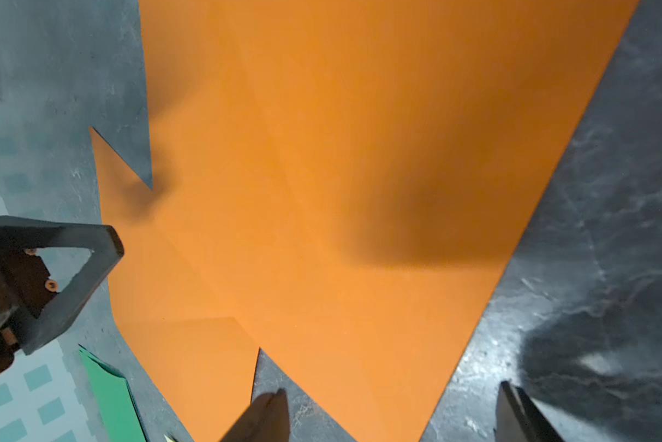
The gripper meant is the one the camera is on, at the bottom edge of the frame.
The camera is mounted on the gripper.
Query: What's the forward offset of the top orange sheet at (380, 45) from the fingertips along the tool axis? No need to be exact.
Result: 5 centimeters.
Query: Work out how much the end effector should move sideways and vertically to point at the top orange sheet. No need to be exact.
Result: Left 0 centimeters; up 8 centimeters.
